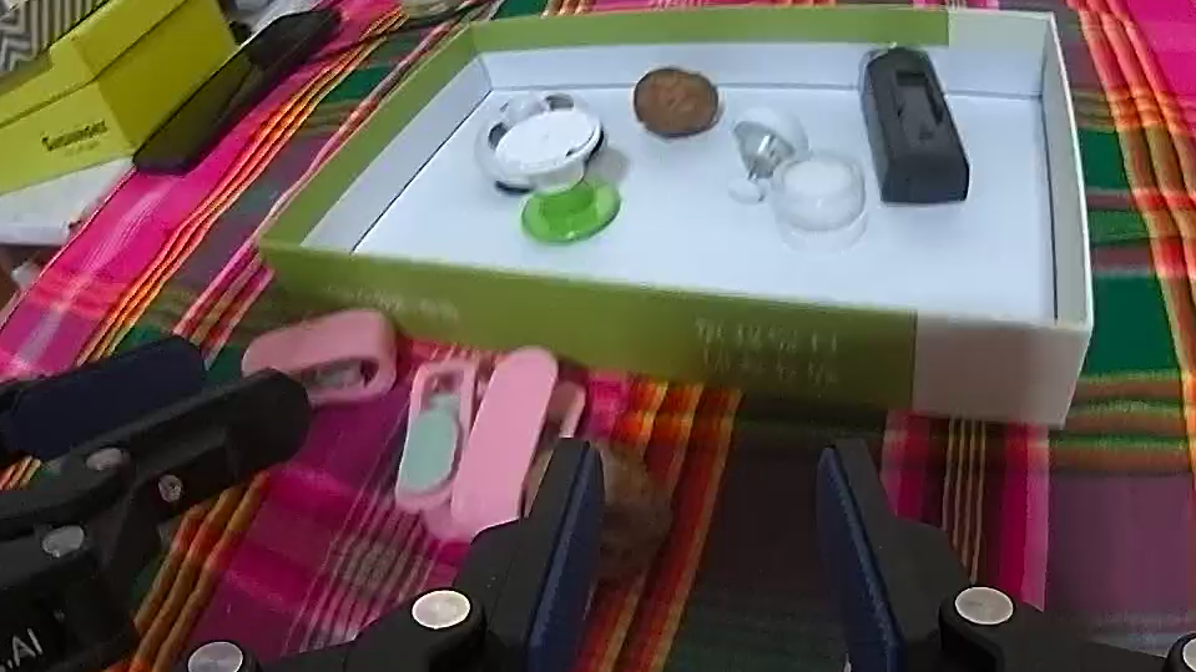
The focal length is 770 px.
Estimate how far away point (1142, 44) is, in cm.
27.6
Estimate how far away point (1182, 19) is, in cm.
29.0
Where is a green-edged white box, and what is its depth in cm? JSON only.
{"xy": [1071, 207], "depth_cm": 17.6}
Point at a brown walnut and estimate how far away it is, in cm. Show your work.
Position in the image: (675, 101)
Opposite edges: (632, 103), (721, 103)
Apparent size = 721 - 632 = 89 px
Real size ≈ 3.1 cm
Distance from the camera = focal length × real size / apparent size = 770 × 3.1 / 89 = 26.8 cm
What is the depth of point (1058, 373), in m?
0.151
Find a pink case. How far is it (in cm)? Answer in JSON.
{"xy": [329, 369], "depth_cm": 20.9}
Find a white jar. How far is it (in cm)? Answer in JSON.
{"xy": [818, 197], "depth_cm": 21.1}
